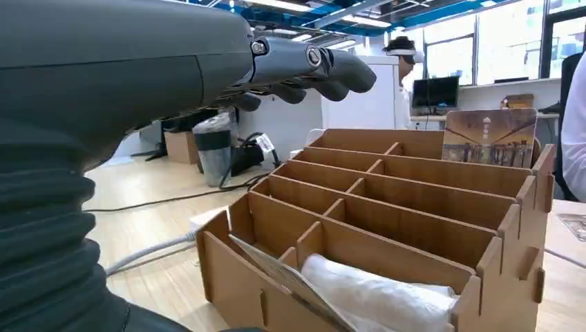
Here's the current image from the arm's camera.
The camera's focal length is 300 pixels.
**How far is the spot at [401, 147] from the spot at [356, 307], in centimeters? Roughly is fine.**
Straight line: 14cm.

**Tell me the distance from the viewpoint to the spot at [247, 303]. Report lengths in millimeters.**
The spot at [247, 303] sits about 205mm away.

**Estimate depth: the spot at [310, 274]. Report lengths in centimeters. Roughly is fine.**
Looks like 18cm.

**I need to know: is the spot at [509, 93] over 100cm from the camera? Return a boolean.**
true

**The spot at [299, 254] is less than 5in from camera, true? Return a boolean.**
false

